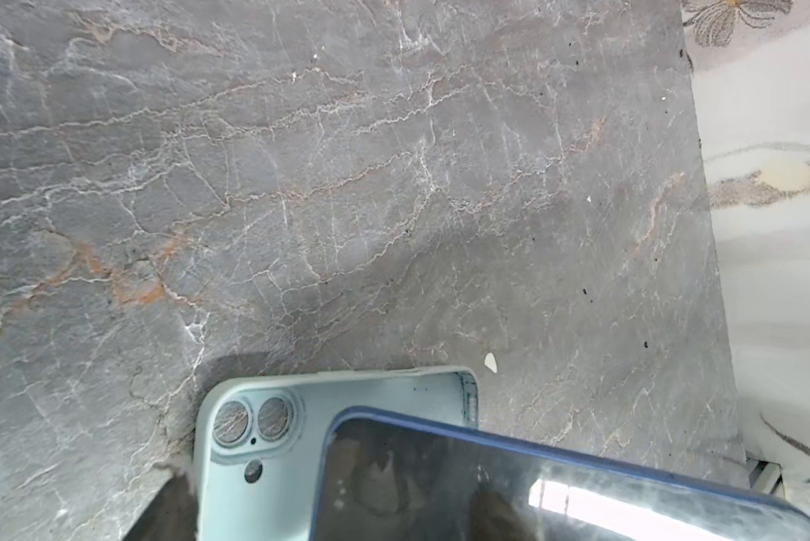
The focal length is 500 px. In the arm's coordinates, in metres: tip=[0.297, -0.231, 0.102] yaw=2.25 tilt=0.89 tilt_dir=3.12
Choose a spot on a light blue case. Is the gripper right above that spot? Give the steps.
Light blue case: pixel (264, 418)
Spot straight below the gripper: (152, 419)
Gap right in the image ≈ 0.043 m
Gap up in the image ≈ -0.005 m
Image right, in the arm's axes = (cos(yaw), sin(yaw)) = (cos(2.25), sin(2.25)) = (-0.628, 0.778)
Image up, in the arm's axes = (-sin(yaw), cos(yaw)) = (-0.778, -0.628)
Move = gap right × image right + gap up × image up = 0.043 × (-0.628, 0.778) + (-0.005) × (-0.778, -0.628) = (-0.023, 0.037) m
New position = tip + move = (0.297, -0.231) + (-0.023, 0.037) = (0.274, -0.194) m
Length of the move = √((-0.023)² + 0.037²) = 0.044 m
Lined up (within 0.02 m)? 0.044 ≥ 0.02, so no
